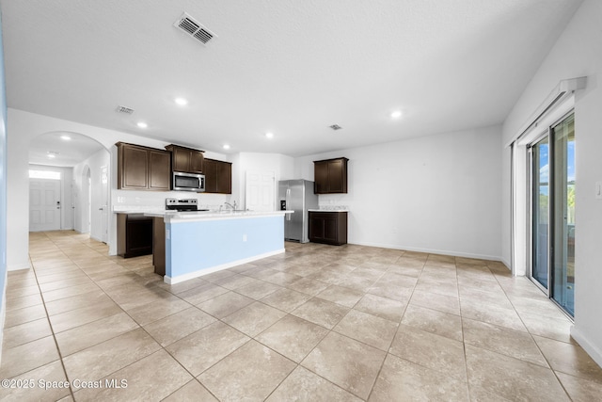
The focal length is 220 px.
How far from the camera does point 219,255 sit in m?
3.56

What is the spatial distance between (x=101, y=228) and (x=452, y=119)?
874 cm

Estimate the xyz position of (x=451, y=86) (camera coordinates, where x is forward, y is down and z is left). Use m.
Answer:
(2.83, -1.49, -1.95)

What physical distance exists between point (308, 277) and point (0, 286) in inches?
120

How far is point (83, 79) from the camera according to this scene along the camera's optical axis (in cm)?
267

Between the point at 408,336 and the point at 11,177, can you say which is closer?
the point at 408,336

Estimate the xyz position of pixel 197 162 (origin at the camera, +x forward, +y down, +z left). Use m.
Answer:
(5.62, -0.99, 2.68)

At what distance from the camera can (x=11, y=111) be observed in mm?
3477

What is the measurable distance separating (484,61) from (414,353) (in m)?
2.94

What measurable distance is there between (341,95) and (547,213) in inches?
120

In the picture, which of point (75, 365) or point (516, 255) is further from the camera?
point (516, 255)

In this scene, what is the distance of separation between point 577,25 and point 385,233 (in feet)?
14.3

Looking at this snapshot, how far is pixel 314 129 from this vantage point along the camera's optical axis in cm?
457

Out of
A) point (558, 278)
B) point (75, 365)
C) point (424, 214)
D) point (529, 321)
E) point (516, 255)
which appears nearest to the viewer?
point (75, 365)

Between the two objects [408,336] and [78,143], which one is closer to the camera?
[408,336]

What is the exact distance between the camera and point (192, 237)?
3211 mm

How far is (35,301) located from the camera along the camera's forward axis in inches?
94.7

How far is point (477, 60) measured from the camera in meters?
2.32

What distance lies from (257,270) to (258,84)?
2718 millimetres

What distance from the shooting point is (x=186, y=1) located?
5.32 feet

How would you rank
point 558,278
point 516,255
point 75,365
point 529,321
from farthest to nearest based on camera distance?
point 516,255
point 558,278
point 529,321
point 75,365

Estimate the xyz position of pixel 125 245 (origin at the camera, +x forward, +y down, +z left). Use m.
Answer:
(4.29, 0.87, 3.45)

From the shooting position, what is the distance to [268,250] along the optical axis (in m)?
4.50
